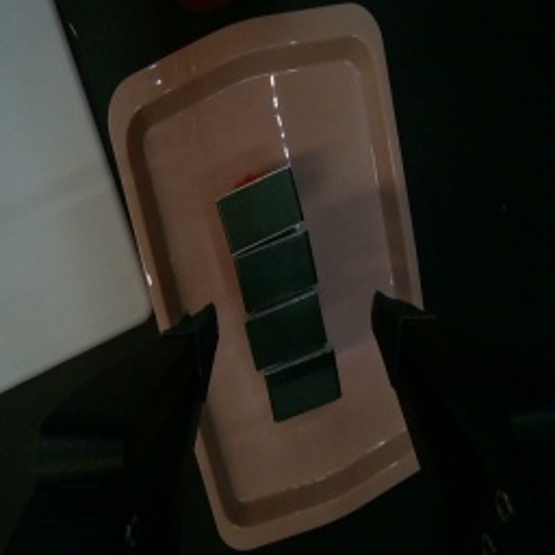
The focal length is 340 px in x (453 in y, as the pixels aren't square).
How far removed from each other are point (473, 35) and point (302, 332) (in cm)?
16.5

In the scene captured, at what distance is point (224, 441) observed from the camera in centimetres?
20.6

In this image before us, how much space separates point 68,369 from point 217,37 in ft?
0.511

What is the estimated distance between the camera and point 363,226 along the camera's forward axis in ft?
0.658

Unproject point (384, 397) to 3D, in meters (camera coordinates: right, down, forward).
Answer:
(0.068, 0.058, 0.218)

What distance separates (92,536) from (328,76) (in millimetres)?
182

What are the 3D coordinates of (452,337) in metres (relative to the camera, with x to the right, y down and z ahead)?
(0.051, 0.013, 0.100)

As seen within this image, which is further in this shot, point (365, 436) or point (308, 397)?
point (365, 436)

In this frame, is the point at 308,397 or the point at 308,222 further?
the point at 308,222

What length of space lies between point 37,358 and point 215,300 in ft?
0.325

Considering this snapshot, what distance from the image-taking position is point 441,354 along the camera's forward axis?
94 mm

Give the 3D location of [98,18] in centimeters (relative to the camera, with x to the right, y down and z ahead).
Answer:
(-9.0, -9.7, 16.7)

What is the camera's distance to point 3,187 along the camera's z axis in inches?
6.72

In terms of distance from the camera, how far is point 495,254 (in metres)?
0.217

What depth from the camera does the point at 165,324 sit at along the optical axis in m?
0.180

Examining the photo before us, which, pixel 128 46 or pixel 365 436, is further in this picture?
pixel 365 436

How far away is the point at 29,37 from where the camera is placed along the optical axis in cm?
16.4

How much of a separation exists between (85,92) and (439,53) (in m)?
0.194

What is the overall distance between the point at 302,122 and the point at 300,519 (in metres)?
0.180

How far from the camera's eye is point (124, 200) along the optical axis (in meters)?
0.181

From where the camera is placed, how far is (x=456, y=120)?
202 mm
